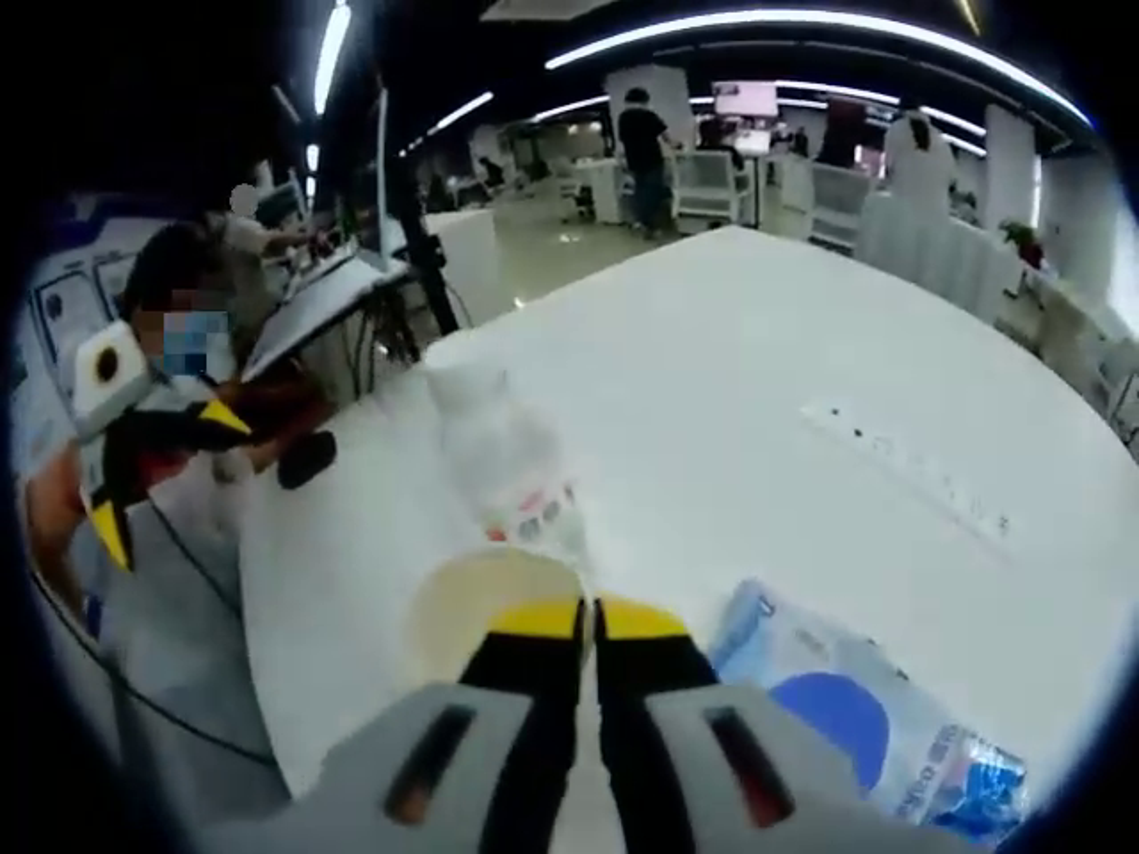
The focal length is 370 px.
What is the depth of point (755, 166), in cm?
237.5
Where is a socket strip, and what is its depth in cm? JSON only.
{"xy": [880, 445], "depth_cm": 27.3}
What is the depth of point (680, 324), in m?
0.465
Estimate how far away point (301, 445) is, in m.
0.383
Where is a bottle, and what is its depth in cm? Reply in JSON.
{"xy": [504, 458], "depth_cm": 15.6}
